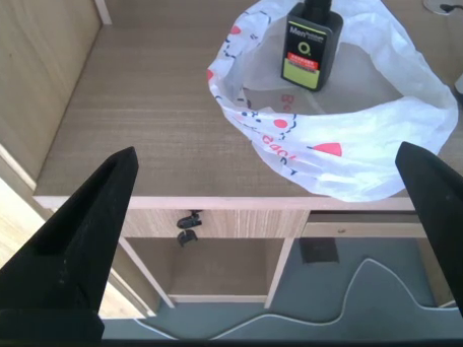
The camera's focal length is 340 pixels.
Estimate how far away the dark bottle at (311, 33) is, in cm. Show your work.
Real span ≈ 6.3 cm
Edge pixels: (286, 27), (337, 40)
Span in pixels = √((337 - 286)² + (40 - 27)²) = 53 px
Depth = focal length · real span / span in pixels = 340 · 6.3 / 53 = 40.4 cm
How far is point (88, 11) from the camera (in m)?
0.512
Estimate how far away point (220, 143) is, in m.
0.417
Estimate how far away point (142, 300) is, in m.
0.814
